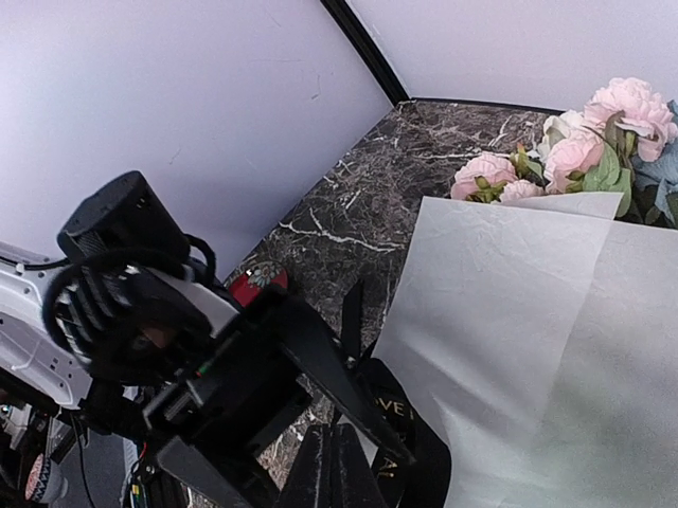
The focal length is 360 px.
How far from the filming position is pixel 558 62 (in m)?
0.357

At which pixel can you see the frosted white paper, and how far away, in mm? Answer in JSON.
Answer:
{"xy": [529, 318], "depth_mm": 168}

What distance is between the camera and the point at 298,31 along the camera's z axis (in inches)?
23.30

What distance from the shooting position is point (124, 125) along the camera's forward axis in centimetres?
51.8

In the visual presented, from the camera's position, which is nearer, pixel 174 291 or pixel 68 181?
pixel 174 291

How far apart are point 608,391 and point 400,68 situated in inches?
26.82

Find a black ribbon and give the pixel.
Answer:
[394,418]

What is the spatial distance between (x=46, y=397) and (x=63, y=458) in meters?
0.202

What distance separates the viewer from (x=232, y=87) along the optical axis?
580 mm

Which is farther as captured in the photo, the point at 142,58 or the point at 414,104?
the point at 414,104

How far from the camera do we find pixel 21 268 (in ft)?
0.755

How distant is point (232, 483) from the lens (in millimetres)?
129

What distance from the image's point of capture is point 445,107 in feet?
1.853

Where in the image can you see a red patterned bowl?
(254,282)

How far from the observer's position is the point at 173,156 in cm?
57.6

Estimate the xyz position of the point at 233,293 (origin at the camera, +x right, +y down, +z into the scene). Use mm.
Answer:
(-155, 63, 571)

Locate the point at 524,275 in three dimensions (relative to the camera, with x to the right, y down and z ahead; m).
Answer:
(0.104, 0.011, 0.175)

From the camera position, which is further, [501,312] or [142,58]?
[142,58]

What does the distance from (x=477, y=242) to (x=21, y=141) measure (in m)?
0.674

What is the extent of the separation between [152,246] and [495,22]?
0.490 metres
